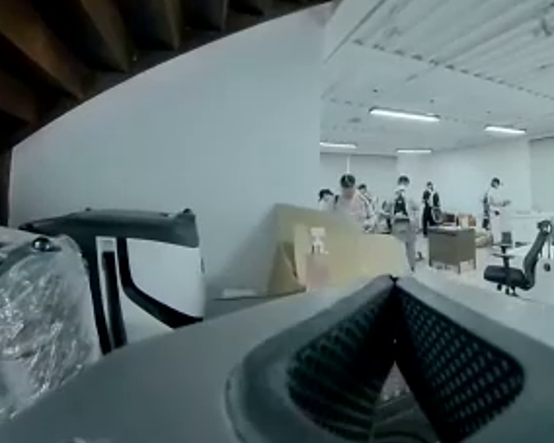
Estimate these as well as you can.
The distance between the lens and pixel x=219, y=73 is 1.576 m.
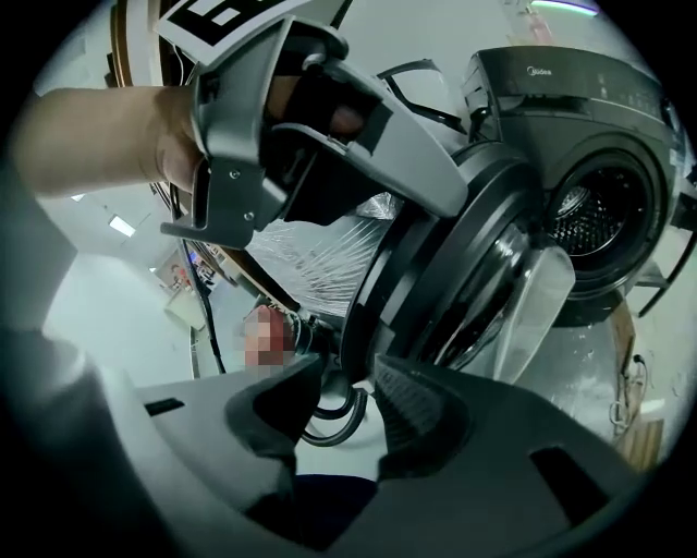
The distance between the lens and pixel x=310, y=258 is 0.454 m.
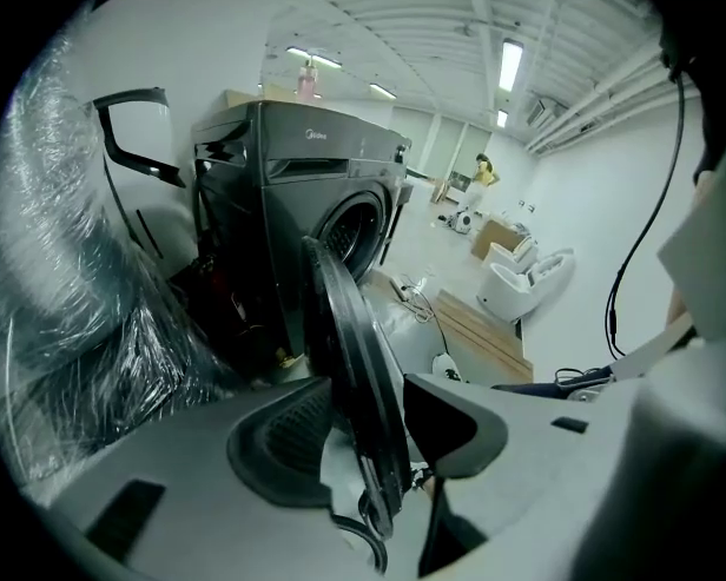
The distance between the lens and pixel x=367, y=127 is 0.318 m.
